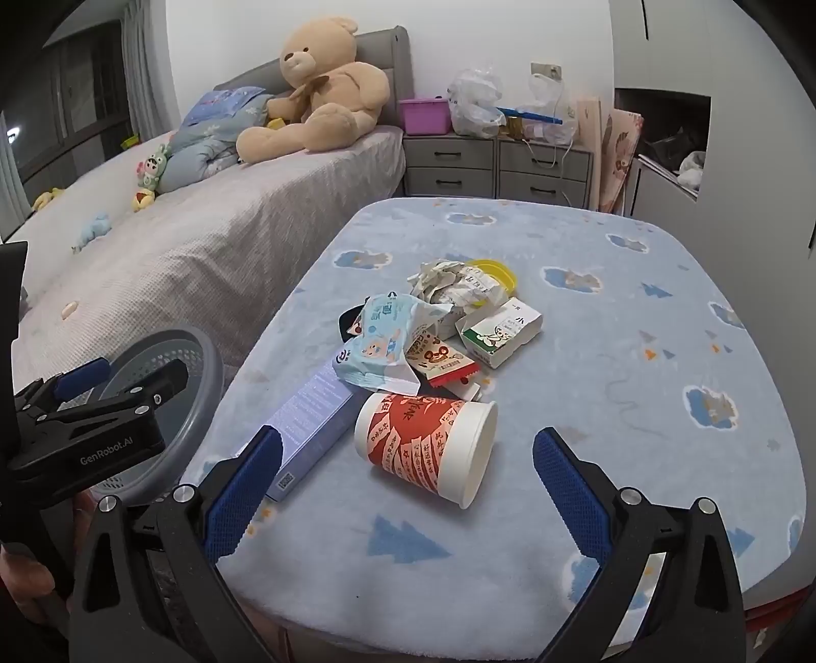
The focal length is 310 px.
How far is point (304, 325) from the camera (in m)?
0.346
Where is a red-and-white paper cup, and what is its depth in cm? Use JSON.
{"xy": [434, 442], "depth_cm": 16.9}
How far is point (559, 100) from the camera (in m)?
1.002
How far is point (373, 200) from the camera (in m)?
1.135
